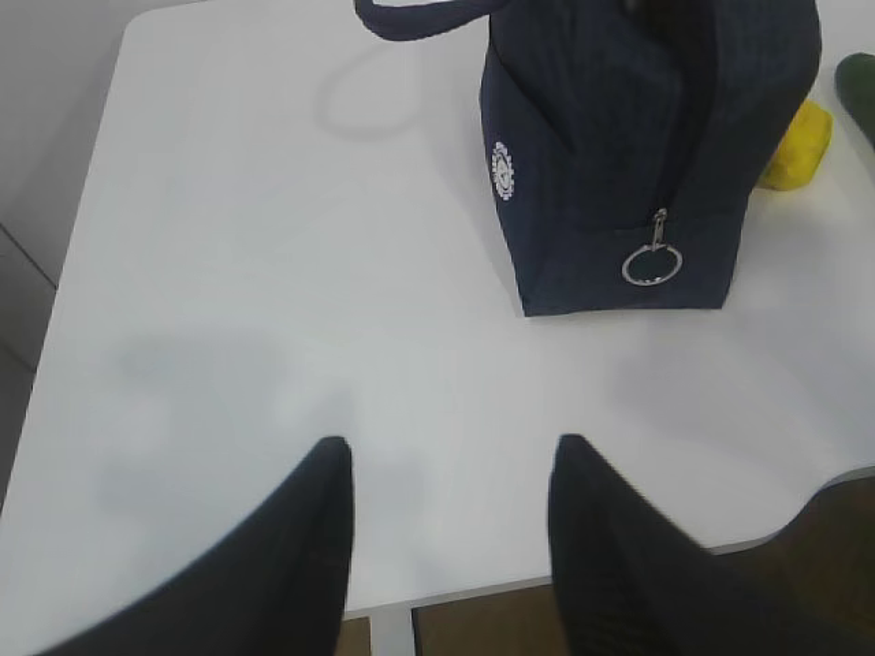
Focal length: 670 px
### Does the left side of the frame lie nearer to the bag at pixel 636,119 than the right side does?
no

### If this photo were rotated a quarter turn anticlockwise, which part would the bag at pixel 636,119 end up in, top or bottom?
top

